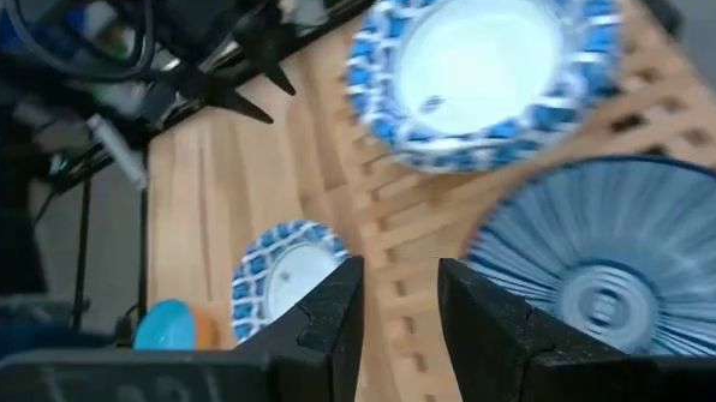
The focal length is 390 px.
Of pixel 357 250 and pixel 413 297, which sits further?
pixel 357 250

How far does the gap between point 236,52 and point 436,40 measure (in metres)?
0.540

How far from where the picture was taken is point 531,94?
25.5cm

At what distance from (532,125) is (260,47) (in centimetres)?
29.3

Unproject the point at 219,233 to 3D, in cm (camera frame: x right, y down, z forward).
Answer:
(-22.3, 5.2, 63.1)

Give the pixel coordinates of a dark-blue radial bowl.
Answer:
(613, 259)

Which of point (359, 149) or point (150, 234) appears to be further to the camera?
point (150, 234)

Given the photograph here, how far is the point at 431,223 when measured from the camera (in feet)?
0.948

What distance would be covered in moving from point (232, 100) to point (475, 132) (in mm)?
260

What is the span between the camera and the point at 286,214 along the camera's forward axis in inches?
22.93

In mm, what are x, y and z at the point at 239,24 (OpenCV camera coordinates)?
(-112, -167, 372)

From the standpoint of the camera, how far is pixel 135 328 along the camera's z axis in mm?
631

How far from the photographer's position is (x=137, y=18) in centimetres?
34.6

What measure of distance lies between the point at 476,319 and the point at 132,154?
2.795ft

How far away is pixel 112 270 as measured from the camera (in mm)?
718

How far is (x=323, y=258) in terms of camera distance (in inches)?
20.40

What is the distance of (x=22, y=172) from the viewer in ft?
2.644

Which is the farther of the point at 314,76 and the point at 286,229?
the point at 314,76
